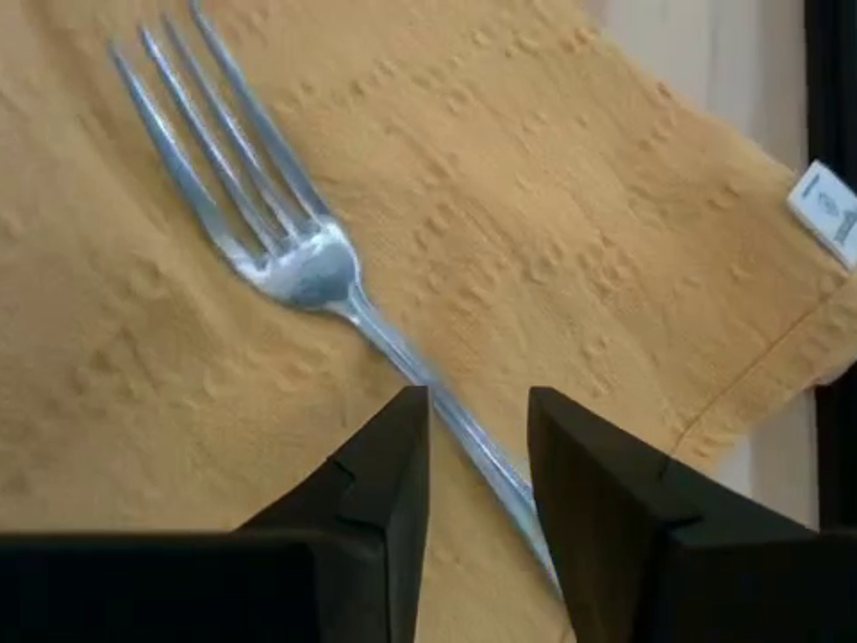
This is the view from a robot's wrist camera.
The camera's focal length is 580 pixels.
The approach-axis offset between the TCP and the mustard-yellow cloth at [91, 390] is 0.2 inches.
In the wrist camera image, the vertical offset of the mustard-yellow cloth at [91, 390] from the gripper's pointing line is 0.1 inches up.
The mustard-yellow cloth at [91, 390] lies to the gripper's left.
